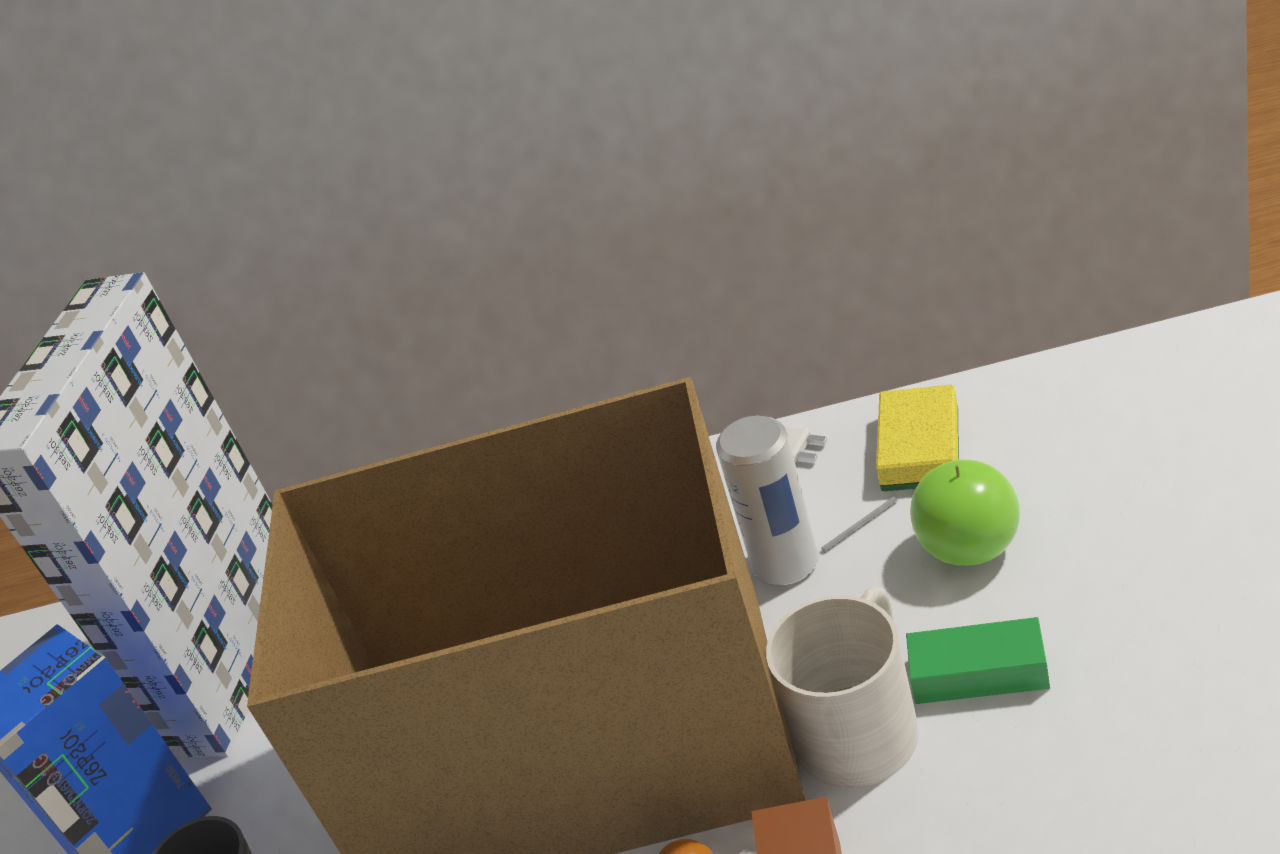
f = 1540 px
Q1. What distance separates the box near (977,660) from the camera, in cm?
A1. 104.7

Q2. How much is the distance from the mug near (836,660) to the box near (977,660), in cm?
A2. 9.6

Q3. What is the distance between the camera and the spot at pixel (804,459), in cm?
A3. 128.0

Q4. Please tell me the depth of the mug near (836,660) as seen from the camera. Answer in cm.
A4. 107.0

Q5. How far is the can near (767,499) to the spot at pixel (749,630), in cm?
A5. 21.8

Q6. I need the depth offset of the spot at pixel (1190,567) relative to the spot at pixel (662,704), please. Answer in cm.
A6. 14.6

